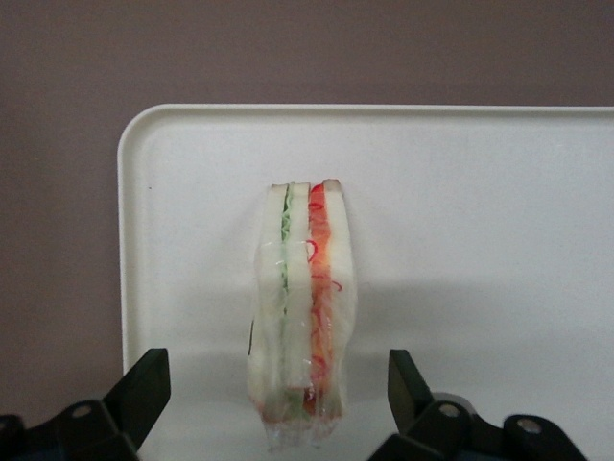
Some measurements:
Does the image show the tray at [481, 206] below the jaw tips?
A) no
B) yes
A

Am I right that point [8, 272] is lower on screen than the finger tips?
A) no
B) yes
A

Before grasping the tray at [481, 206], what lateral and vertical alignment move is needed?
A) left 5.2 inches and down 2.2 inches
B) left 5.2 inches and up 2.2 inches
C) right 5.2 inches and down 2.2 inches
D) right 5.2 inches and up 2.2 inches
D

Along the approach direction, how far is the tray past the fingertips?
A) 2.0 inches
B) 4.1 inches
B

